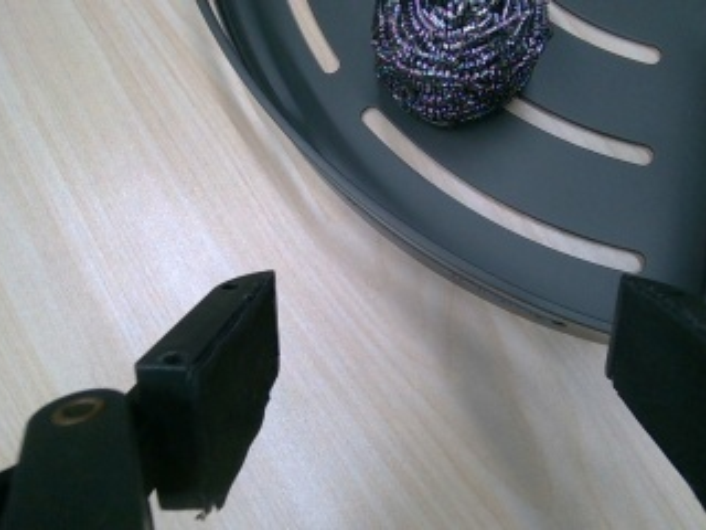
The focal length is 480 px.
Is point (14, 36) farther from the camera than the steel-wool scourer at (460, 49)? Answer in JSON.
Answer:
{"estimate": true}
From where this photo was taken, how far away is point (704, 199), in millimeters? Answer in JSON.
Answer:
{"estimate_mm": 157}
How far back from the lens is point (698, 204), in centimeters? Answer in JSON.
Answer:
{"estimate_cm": 15.7}
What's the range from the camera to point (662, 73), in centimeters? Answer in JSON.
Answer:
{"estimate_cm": 16.7}
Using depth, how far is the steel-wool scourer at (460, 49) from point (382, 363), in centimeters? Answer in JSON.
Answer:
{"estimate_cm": 10.8}
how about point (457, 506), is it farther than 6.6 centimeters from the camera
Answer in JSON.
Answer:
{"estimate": true}
